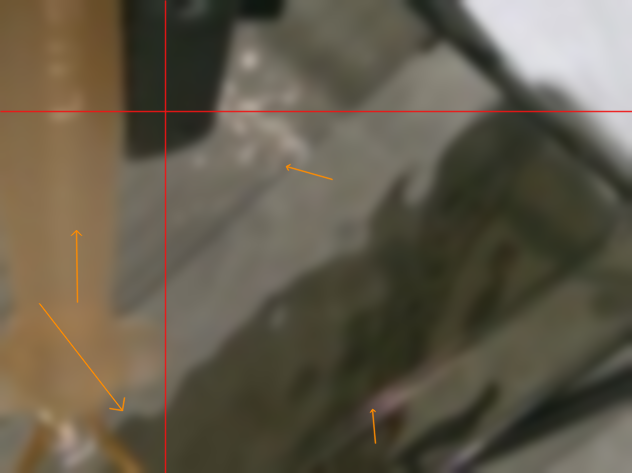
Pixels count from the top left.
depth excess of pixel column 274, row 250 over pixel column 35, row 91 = 165 mm
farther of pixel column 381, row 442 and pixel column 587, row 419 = pixel column 587, row 419
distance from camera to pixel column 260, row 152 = 259 mm
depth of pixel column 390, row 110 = 252 mm
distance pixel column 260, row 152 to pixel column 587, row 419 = 172 mm
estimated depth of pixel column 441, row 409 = 241 mm
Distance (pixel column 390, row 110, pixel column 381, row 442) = 79 mm
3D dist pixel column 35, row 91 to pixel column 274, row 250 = 166 mm
